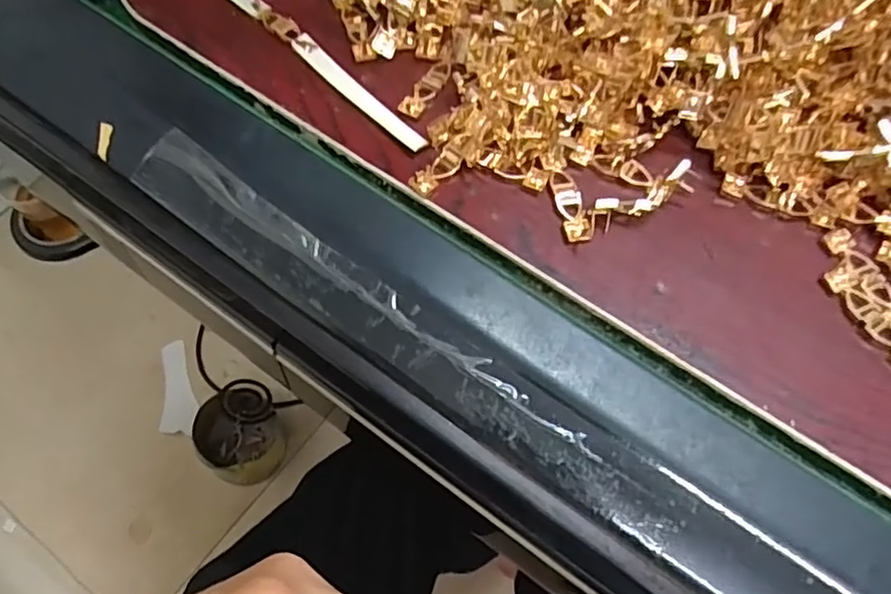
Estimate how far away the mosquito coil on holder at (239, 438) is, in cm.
95.1
